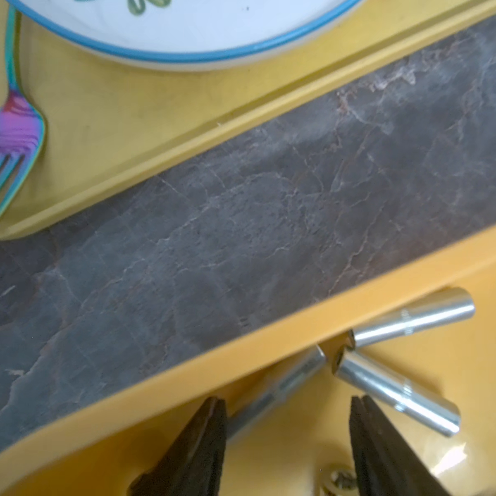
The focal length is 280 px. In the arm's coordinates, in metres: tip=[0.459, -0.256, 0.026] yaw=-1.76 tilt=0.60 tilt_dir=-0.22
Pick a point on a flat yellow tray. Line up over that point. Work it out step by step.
Flat yellow tray: pixel (150, 107)
Going straight down, the gripper lands at: (286, 398)
Gap right in the image ~ -0.057 m
Gap up in the image ~ 0.111 m
Image right, in the arm's axes = (cos(yaw), sin(yaw)) = (cos(-1.76), sin(-1.76)) = (-0.188, -0.982)
Image up, in the arm's axes = (-sin(yaw), cos(yaw)) = (0.982, -0.188)
Move = gap right * image right + gap up * image up = -0.057 * (-0.188, -0.982) + 0.111 * (0.982, -0.188) = (0.120, 0.035) m
New position = tip + move = (0.459, -0.256) + (0.120, 0.035) = (0.579, -0.221) m
Length of the move = sqrt(0.120**2 + 0.035**2) = 0.125 m
Already lined up (within 0.02 m)? 0.125 >= 0.02, so no
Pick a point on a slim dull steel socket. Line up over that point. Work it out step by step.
Slim dull steel socket: pixel (281, 387)
Going straight down, the gripper lands at: (286, 398)
Gap right in the image ~ -0.002 m
Gap up in the image ~ 0.005 m
Image right, in the arm's axes = (cos(yaw), sin(yaw)) = (cos(-1.76), sin(-1.76)) = (-0.188, -0.982)
Image up, in the arm's axes = (-sin(yaw), cos(yaw)) = (0.982, -0.188)
Move = gap right * image right + gap up * image up = -0.002 * (-0.188, -0.982) + 0.005 * (0.982, -0.188) = (0.005, 0.001) m
New position = tip + move = (0.459, -0.256) + (0.005, 0.001) = (0.464, -0.255) m
Length of the move = sqrt(0.005**2 + 0.001**2) = 0.005 m
Already lined up (within 0.02 m)? 0.005 < 0.02, so yes
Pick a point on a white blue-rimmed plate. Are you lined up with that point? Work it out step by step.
White blue-rimmed plate: pixel (193, 34)
Going straight down, the gripper lands at: (286, 398)
Gap right in the image ~ -0.036 m
Gap up in the image ~ 0.134 m
Image right, in the arm's axes = (cos(yaw), sin(yaw)) = (cos(-1.76), sin(-1.76)) = (-0.188, -0.982)
Image up, in the arm's axes = (-sin(yaw), cos(yaw)) = (0.982, -0.188)
Move = gap right * image right + gap up * image up = -0.036 * (-0.188, -0.982) + 0.134 * (0.982, -0.188) = (0.138, 0.010) m
New position = tip + move = (0.459, -0.256) + (0.138, 0.010) = (0.597, -0.246) m
Length of the move = sqrt(0.138**2 + 0.010**2) = 0.138 m
Lined up (within 0.02 m)? 0.138 >= 0.02, so no
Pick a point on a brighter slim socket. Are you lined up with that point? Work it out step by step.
Brighter slim socket: pixel (396, 397)
Going straight down, the gripper lands at: (286, 398)
Gap right in the image ~ 0.039 m
Gap up in the image ~ 0.001 m
Image right, in the arm's axes = (cos(yaw), sin(yaw)) = (cos(-1.76), sin(-1.76)) = (-0.188, -0.982)
Image up, in the arm's axes = (-sin(yaw), cos(yaw)) = (0.982, -0.188)
Move = gap right * image right + gap up * image up = 0.039 * (-0.188, -0.982) + 0.001 * (0.982, -0.188) = (-0.006, -0.038) m
New position = tip + move = (0.459, -0.256) + (-0.006, -0.038) = (0.453, -0.294) m
Length of the move = sqrt((-0.006)**2 + (-0.038)**2) = 0.038 m
Lined up (within 0.02 m)? 0.038 >= 0.02, so no
